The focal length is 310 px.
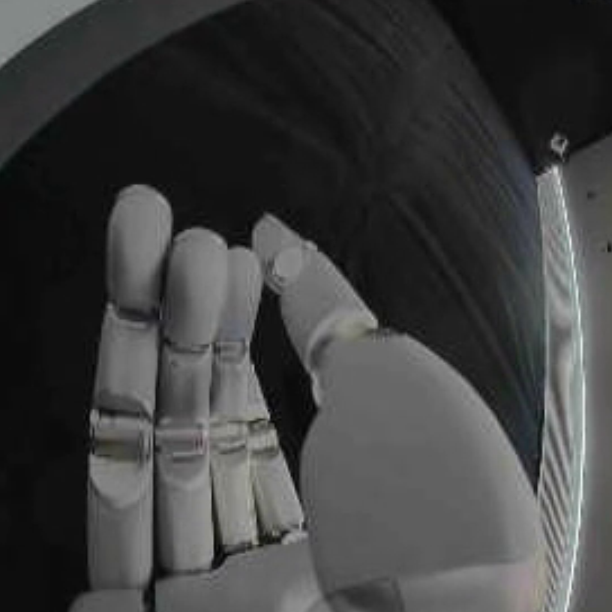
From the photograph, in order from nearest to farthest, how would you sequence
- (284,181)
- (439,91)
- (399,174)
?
(284,181) → (399,174) → (439,91)

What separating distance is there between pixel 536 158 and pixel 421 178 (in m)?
2.019

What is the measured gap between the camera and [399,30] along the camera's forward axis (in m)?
1.332

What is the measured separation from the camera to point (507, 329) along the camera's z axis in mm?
1231

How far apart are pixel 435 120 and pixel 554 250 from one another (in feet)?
4.310

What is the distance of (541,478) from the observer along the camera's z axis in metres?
1.152

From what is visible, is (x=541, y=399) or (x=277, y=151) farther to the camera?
(x=541, y=399)

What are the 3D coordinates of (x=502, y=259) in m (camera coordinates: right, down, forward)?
(0.983, -0.215, 1.347)

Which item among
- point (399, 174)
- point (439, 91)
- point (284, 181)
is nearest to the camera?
point (284, 181)

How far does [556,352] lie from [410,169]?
130.1 cm

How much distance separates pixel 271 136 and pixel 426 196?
2.048 ft

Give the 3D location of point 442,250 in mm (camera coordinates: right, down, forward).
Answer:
(499, -174, 1062)

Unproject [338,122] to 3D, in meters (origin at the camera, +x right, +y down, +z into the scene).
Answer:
(0.103, -0.479, 0.933)

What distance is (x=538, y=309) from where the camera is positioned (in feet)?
4.980

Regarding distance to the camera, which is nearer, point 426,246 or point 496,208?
point 426,246

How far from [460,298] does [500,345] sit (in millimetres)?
329

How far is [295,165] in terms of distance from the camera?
0.804 m

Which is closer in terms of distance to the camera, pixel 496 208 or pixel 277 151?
pixel 277 151

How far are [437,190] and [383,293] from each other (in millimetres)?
544

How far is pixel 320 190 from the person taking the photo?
32.67 inches

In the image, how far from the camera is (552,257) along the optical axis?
175.0cm

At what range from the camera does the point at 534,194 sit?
1.966m

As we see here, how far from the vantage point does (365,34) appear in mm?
1151
